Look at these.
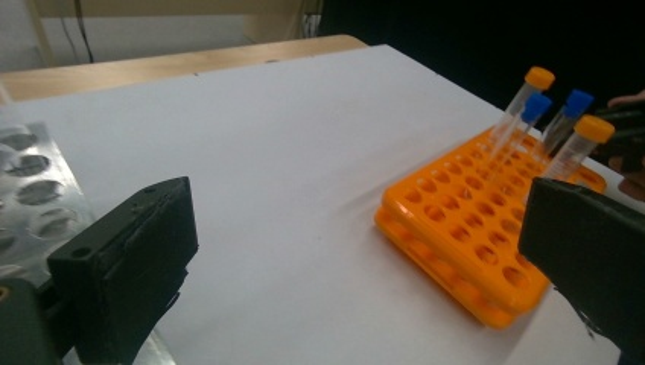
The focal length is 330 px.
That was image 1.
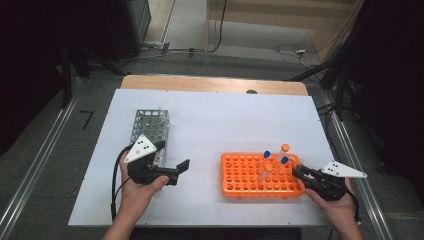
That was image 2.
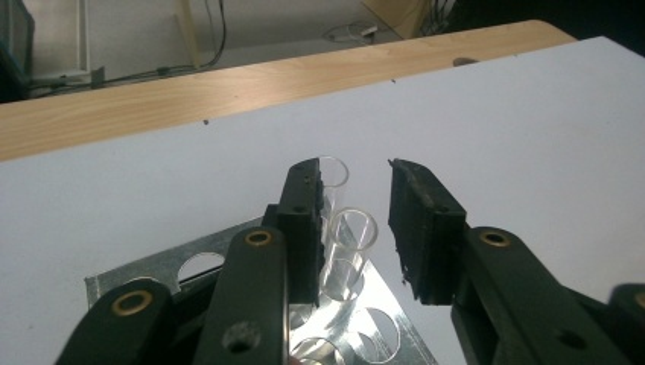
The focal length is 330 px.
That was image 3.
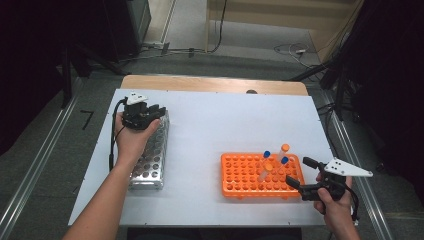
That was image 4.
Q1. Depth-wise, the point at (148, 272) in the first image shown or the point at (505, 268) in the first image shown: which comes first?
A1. The point at (148, 272) in the first image shown is closer.

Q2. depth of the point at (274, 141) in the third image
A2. About 27.8 centimetres.

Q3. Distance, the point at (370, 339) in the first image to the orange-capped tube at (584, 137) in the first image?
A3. 20.9 centimetres

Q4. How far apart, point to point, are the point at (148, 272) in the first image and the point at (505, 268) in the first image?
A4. The distance is about 23.0 centimetres.

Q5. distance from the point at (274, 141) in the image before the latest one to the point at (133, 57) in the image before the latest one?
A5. It comes to 156.9 centimetres.

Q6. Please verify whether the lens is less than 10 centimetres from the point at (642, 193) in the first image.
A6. no

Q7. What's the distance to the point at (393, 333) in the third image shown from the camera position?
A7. It's 12.0 centimetres away.

